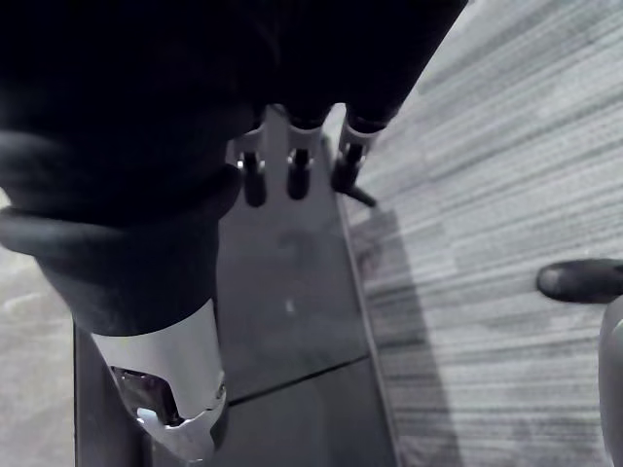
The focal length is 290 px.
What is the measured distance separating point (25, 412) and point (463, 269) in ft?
1.989

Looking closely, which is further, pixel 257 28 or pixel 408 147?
pixel 408 147

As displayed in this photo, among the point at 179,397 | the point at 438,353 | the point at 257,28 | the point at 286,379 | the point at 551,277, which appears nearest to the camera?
the point at 257,28

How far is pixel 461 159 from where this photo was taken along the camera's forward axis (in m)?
0.568

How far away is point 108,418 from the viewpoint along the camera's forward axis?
0.643 ft

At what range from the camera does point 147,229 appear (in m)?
0.049

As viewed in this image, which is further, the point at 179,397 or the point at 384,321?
the point at 384,321

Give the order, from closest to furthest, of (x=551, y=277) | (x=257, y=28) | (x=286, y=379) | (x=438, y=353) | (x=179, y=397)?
(x=257, y=28) → (x=179, y=397) → (x=286, y=379) → (x=551, y=277) → (x=438, y=353)

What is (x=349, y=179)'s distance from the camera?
14.2cm

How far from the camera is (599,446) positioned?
41.4 centimetres

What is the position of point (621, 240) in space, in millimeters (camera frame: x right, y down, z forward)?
(456, -3, 413)

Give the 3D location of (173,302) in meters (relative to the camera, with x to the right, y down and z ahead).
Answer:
(-0.028, 0.012, 0.062)

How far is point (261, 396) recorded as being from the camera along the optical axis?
286 millimetres

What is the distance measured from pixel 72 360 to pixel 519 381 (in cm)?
61.1

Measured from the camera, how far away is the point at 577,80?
0.458m

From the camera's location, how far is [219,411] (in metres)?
0.090

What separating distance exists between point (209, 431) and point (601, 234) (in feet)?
1.915

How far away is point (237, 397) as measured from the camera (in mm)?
268

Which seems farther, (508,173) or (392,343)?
(392,343)

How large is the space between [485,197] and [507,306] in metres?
0.199

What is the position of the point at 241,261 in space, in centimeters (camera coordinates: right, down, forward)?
(-6.8, 1.9, 31.6)

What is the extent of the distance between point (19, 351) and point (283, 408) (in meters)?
0.224
